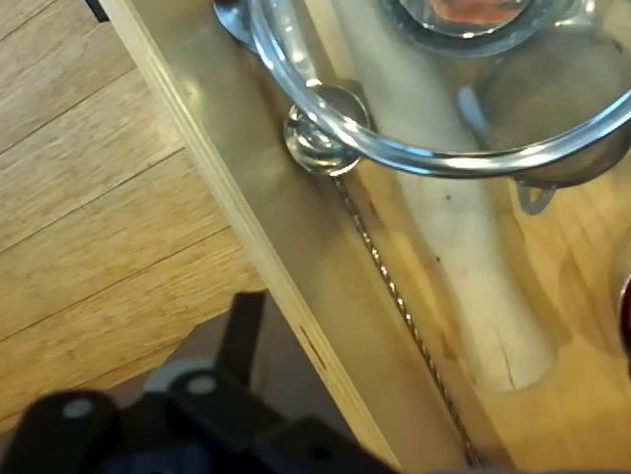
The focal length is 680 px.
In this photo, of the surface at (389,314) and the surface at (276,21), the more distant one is the surface at (389,314).
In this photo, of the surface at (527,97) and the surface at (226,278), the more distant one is the surface at (226,278).
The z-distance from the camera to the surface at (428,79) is 0.295 m.
